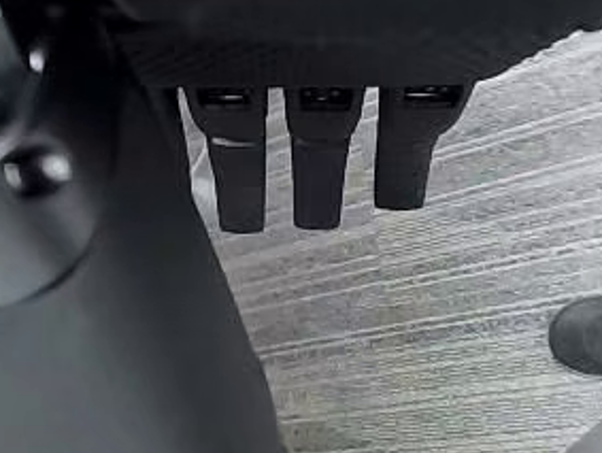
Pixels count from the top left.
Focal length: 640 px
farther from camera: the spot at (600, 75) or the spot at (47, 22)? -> spot at (600, 75)
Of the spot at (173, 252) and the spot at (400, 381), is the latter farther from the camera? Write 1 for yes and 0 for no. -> 1
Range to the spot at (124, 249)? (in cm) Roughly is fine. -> 6
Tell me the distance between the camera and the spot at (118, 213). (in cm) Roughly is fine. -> 5
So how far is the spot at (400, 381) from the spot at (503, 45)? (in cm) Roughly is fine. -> 56
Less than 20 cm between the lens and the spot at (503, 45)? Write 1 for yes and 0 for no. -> 1
